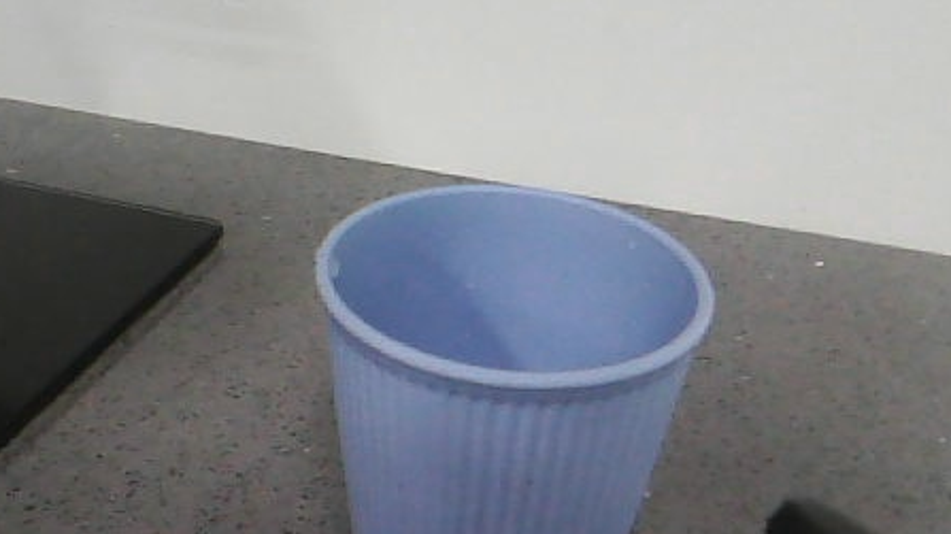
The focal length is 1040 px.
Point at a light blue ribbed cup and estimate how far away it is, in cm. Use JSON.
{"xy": [515, 328], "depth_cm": 24.9}
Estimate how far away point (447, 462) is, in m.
0.198
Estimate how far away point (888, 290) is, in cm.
42.5
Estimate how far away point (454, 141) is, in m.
0.505
